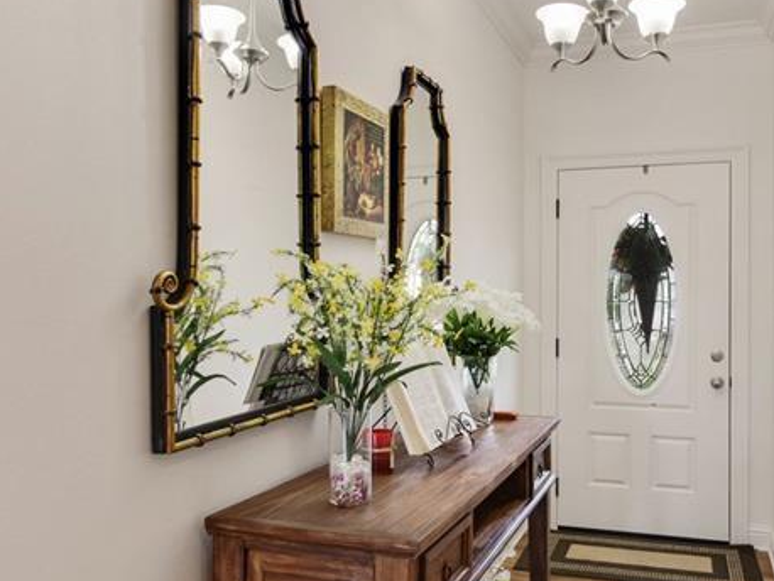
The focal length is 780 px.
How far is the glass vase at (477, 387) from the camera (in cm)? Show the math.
Endpoints: (480, 362), (479, 424)
Actual size ~ 19.8 cm
Size in pixels = sqrt((480 - 479)**2 + (424 - 362)**2) = 62 px
Depth = focal length * actual size / size in pixels = 780 * 19.8 / 62 = 249.1 cm
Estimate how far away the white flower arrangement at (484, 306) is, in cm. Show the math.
Endpoints: (429, 312), (536, 319)
Actual size ~ 32.0 cm
Size in pixels = sqrt((536 - 429)**2 + (319 - 312)**2) = 107 px
Depth = focal length * actual size / size in pixels = 780 * 32.0 / 107 = 233.3 cm
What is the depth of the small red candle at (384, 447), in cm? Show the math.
Endpoints: (384, 426), (384, 473)
Actual size ~ 11.3 cm
Size in pixels = 473 - 426 = 47 px
Depth = focal length * actual size / size in pixels = 780 * 11.3 / 47 = 187.5 cm
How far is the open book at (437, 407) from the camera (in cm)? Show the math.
Endpoints: (410, 351), (443, 445)
Actual size ~ 26.0 cm
Size in pixels = sqrt((443 - 410)**2 + (445 - 351)**2) = 100 px
Depth = focal length * actual size / size in pixels = 780 * 26.0 / 100 = 202.8 cm
